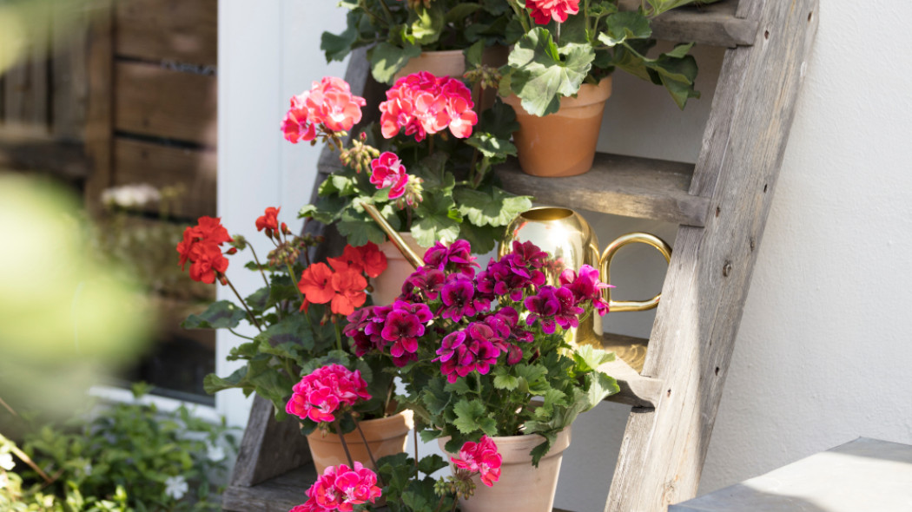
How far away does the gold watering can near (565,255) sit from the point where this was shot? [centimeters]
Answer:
163.0 cm.
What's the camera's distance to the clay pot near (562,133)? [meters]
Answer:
Maybe 1.668 m.
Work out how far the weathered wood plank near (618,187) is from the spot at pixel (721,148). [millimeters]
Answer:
Approximately 140 mm.
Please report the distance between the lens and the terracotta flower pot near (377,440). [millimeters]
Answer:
Maybe 1682 mm.
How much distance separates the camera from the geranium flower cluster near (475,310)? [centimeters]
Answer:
Roughly 147.9 cm.
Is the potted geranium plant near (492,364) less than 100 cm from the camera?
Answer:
No.
